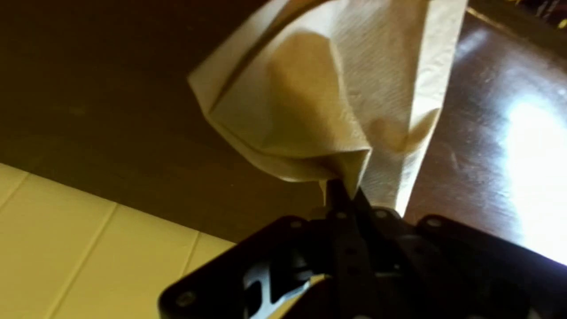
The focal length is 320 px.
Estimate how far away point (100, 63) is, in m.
0.17
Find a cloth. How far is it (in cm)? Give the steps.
Location: (320, 85)
Endpoints: (221, 45), (440, 109)
Size in pixels = √((440 − 221)² + (109 − 45)²) = 228 px
Actual size ≈ 9.9 cm
Depth = focal length × actual size ÷ size in pixels = 320 × 9.9 ÷ 228 = 13.9 cm
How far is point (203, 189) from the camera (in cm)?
24.8
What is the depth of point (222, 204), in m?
0.26
